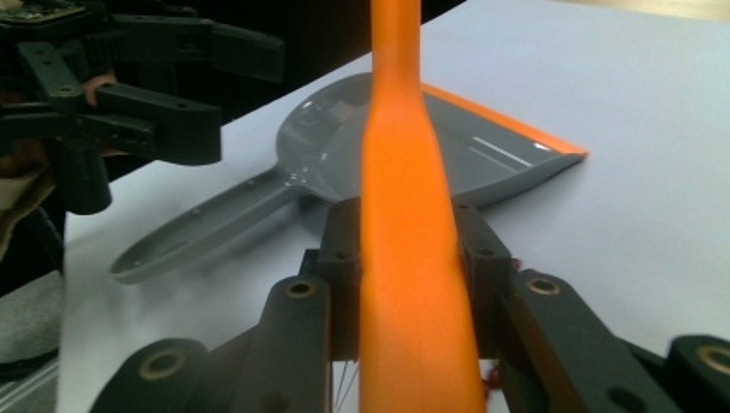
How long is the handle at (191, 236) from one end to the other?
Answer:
9.8 cm.
